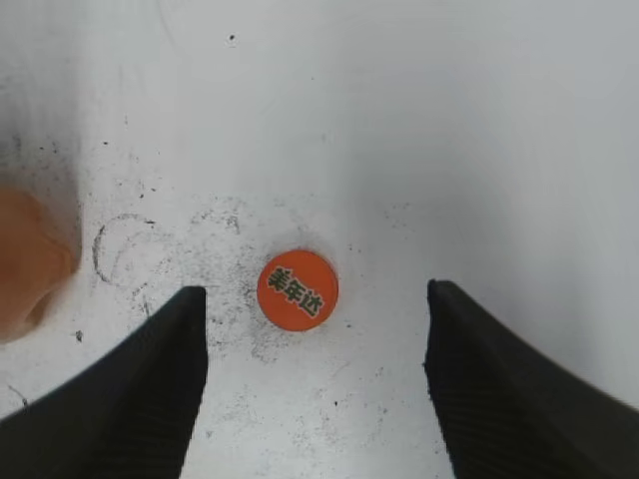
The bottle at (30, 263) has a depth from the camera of 169mm.
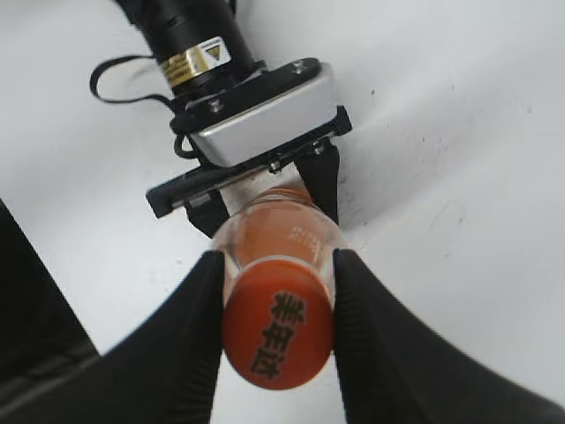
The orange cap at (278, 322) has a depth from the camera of 102mm.
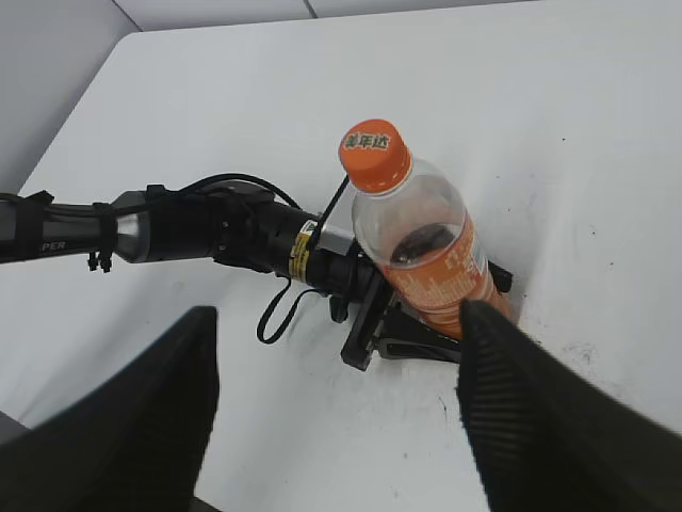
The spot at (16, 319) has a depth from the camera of 679mm.
